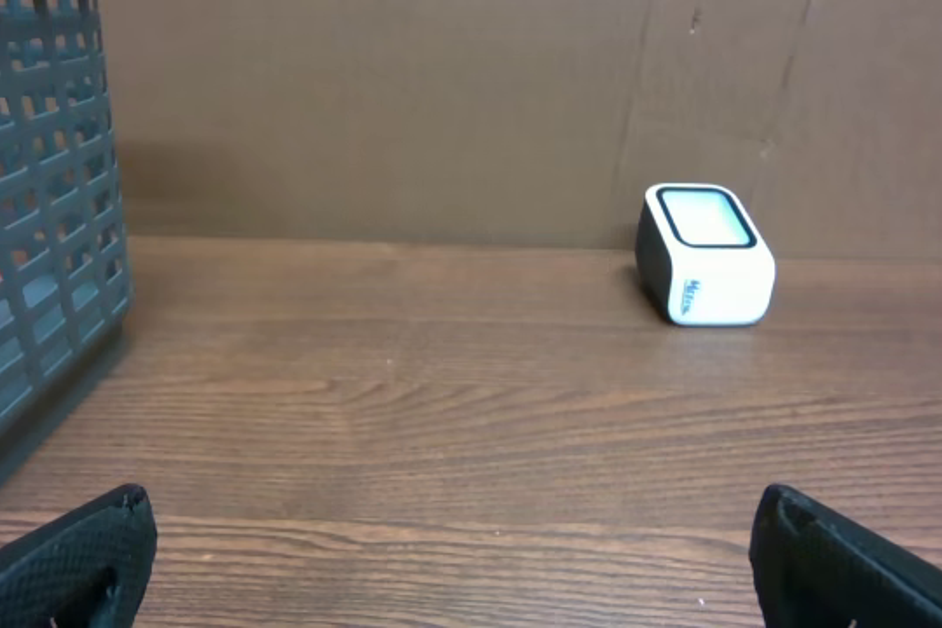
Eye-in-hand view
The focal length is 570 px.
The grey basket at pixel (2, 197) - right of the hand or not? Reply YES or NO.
NO.
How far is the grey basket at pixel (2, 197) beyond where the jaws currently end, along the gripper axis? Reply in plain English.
Along the gripper's pointing direction, the grey basket at pixel (2, 197) lies ahead of the fingertips by 19.7cm.
